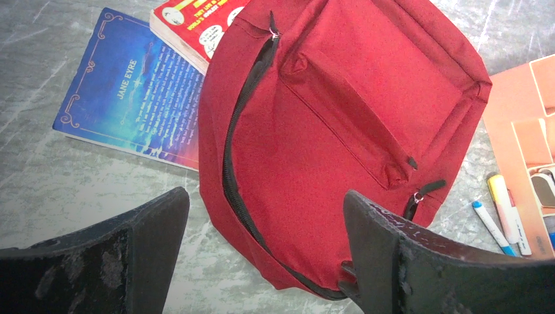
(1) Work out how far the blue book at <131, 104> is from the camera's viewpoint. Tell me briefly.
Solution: Approximately 30.2 cm.
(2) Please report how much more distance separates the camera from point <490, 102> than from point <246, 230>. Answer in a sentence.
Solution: That's about 21.9 cm.
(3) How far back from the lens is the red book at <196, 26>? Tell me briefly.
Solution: About 31.5 cm from the camera.
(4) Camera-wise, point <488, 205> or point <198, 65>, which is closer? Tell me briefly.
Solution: Point <198, 65>.
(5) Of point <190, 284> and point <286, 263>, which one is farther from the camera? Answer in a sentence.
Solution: Point <190, 284> is further away.
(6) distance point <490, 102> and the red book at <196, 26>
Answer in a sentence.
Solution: That's roughly 47.7 cm.
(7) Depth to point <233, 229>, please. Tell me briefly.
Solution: 29.5 cm.
